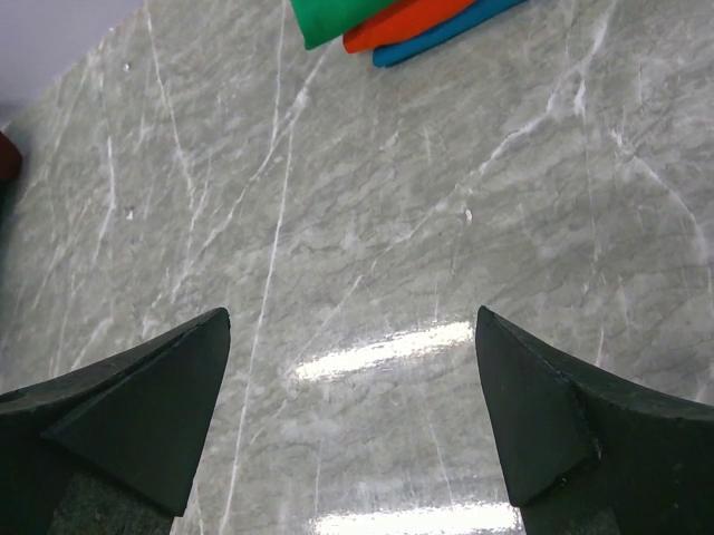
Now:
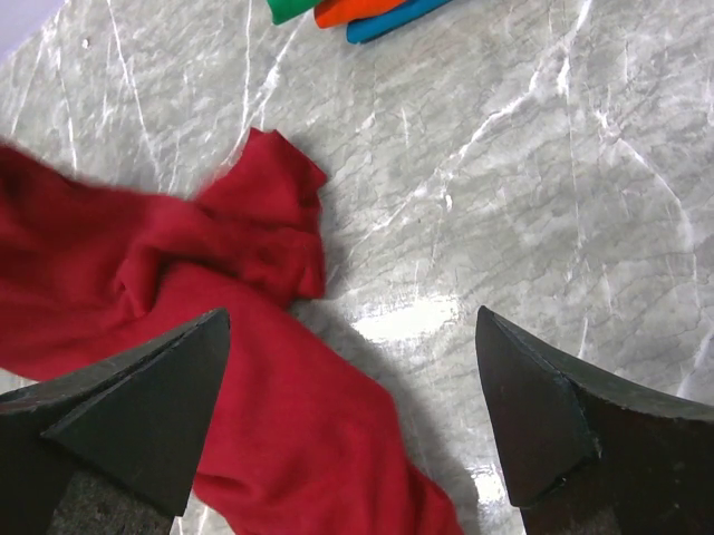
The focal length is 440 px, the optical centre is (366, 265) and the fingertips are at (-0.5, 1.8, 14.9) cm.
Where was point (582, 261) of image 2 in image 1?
[599, 273]
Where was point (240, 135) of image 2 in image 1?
[269, 152]
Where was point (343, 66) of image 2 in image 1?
[368, 88]
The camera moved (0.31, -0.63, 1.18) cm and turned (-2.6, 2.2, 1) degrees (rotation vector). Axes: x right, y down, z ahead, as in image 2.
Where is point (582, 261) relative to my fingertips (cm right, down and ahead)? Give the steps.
Match in image 1: (599, 273)
Lens distortion: small
Without the rotation = (599, 273) rotated by (2.6, -2.2, -1) degrees = (578, 249)
Parallax in y = 249 - 261 = -12 px
Pixels from centre = 249 - 265 = -16 px
Depth = (focal length · move down - pixels from centre · move ahead) / parallax = (440 · (-0.63) - (-16) · 1.18) / (-12) = (-277.2 - (-18.88)) / (-12) = -258.32 / (-12) = 21.5 cm
Right of the camera = (x - centre x) · depth / focal length = (582 - 366) · 21.5 / 440 = 10.6 cm
Down from the camera = (y - centre y) · depth / focal length = (261 - 265) · 21.5 / 440 = -0.2 cm
From the fingertips = (right, down, depth) - fingertips = (10.6, -0.2, 21.5) - (-0.5, 1.8, 14.9) = (11.1, -2.0, 6.6) cm
Between the fingers? no
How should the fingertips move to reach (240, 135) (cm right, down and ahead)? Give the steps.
Match in image 1: (269, 152)
Lens distortion: small
Without the rotation = (269, 152) rotated by (2.6, -2.2, -1) degrees = (248, 131)
Parallax in x = 248 - 240 = 8 px, too small to triangulate
Estimated depth ≈ 35.4 cm
Right of the camera = (x - centre x) · depth / focal length = (240 - 366) · 35.4 / 440 = -10.1 cm
Down from the camera = (y - centre y) · depth / focal length = (135 - 265) · 35.4 / 440 = -10.5 cm
From the fingertips = (right, down, depth) - fingertips = (-10.1, -10.5, 35.4) - (-0.5, 1.8, 14.9) = (-9.6, -12.3, 20.5) cm
Between the fingers? no
